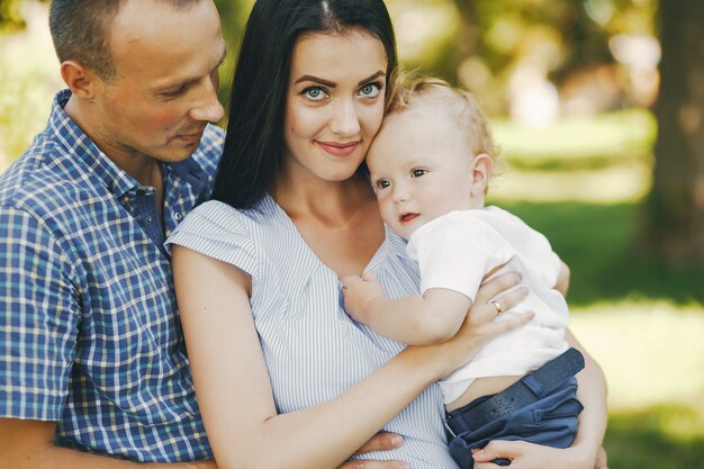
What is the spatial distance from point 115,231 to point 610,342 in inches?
182

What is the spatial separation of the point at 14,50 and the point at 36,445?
2312mm

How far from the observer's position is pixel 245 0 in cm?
1195

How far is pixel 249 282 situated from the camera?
103 inches

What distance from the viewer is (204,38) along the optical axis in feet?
8.32

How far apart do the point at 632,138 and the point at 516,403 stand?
15.5m

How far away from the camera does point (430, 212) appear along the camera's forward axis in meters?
2.71

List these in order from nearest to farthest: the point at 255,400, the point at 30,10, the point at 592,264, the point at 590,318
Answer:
the point at 255,400
the point at 30,10
the point at 590,318
the point at 592,264

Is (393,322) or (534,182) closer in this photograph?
(393,322)

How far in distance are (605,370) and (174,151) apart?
164 inches

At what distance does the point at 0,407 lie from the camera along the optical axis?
7.29 ft

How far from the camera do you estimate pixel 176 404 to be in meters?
2.58

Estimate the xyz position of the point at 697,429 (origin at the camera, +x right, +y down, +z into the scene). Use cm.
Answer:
(189, 106, 519)

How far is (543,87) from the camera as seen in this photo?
2670 centimetres

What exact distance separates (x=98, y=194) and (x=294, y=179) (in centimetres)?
70

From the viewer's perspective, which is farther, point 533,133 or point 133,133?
point 533,133

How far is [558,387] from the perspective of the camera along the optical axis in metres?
2.64

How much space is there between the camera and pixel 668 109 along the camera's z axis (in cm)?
804

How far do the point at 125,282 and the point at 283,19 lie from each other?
86cm

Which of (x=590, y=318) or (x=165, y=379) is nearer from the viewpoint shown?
(x=165, y=379)

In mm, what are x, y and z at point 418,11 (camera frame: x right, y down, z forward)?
(1865, -6207, 26500)

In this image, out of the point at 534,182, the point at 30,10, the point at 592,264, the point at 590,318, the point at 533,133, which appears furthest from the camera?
the point at 533,133

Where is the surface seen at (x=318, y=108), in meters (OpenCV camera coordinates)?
(-0.09, -0.36, 2.71)
